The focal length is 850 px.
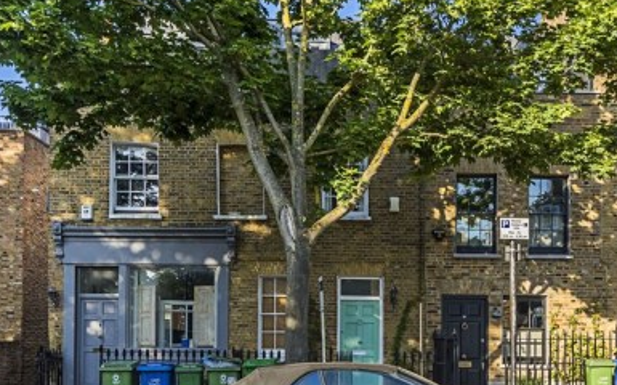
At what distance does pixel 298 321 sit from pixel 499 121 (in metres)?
4.06

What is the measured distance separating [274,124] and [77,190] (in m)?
7.52

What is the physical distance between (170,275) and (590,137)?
31.5 feet

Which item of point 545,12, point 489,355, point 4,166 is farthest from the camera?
point 4,166

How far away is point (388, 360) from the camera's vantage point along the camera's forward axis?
17866 millimetres

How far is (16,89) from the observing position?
12.6 m

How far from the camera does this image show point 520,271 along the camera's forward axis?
17987 millimetres

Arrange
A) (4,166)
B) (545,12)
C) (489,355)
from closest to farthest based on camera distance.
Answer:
1. (545,12)
2. (489,355)
3. (4,166)

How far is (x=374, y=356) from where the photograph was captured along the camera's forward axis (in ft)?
59.6

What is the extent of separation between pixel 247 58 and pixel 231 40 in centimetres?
50

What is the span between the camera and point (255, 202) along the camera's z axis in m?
18.3

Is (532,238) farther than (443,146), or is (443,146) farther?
(532,238)

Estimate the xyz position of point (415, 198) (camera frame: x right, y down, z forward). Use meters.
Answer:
(2.32, 0.12, 18.23)

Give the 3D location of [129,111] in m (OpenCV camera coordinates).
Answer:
(-2.82, -1.28, 13.47)

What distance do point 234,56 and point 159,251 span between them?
755 centimetres

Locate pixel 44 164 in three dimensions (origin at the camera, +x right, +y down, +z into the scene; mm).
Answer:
(-7833, -839, 25484)

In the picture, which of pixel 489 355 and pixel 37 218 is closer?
pixel 489 355

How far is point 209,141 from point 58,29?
777cm

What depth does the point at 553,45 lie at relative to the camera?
1165 cm

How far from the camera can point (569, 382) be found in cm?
1648

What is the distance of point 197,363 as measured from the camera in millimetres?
16578

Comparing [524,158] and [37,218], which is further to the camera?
[37,218]

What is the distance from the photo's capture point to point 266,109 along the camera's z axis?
12.3 metres
